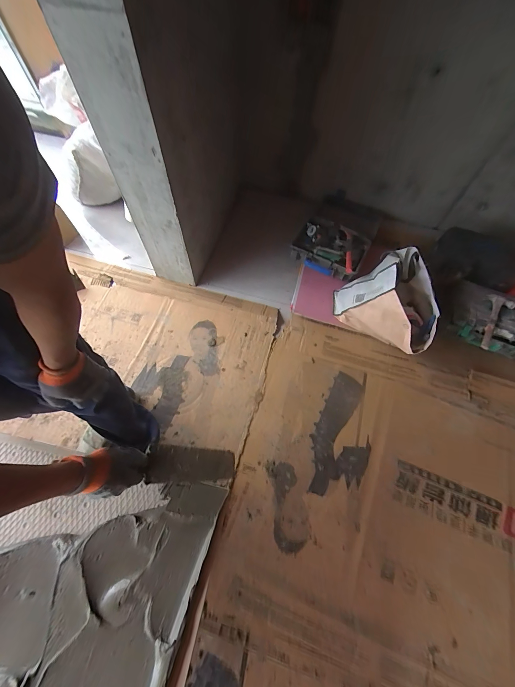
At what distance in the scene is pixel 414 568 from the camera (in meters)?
0.856

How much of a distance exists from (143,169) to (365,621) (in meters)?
1.526

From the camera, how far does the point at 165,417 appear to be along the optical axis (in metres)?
1.032

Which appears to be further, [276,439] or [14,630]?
[276,439]

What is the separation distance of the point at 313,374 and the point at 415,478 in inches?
20.11

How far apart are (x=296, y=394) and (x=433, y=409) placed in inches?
22.08

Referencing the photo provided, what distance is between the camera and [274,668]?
0.747 m

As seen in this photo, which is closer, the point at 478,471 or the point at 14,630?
the point at 14,630

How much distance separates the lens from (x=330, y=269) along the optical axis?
129.8 cm

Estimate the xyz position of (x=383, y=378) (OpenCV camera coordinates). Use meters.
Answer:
(0.523, 0.146, 1.128)

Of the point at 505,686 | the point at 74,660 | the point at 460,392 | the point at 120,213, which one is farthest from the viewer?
the point at 120,213

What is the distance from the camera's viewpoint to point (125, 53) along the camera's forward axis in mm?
629

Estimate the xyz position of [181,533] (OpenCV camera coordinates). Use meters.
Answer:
(-0.152, 0.379, 0.541)

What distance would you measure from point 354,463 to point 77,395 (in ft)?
2.958

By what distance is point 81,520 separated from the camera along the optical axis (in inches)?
21.96

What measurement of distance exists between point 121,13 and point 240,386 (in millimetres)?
1041

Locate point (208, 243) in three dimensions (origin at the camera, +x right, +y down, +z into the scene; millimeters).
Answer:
(-257, -524, 1420)

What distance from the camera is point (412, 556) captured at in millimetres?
870

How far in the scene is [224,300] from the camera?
128.2 cm

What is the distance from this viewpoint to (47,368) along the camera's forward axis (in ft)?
1.704

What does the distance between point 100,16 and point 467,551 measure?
5.739ft

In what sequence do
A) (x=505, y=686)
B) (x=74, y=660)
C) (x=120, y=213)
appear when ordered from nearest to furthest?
(x=74, y=660), (x=505, y=686), (x=120, y=213)

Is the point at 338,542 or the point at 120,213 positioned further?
the point at 120,213
